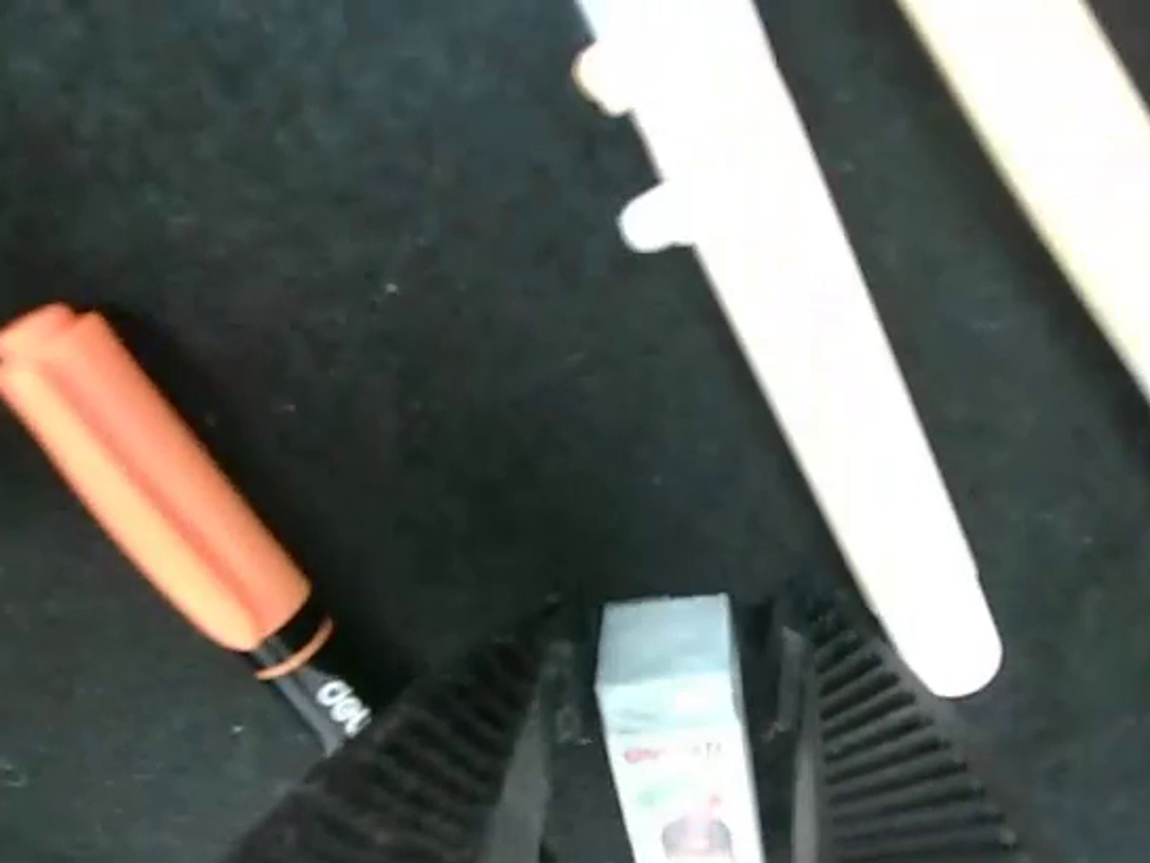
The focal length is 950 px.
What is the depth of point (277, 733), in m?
0.136
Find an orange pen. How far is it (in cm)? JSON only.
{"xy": [161, 494], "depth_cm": 10.3}
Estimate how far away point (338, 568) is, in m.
0.120
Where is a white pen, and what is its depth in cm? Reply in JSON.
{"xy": [794, 401], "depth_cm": 9.3}
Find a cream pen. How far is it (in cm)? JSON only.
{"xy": [1127, 231], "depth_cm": 8.4}
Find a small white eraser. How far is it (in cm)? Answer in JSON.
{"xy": [676, 813], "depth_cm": 12.0}
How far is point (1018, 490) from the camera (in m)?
0.107
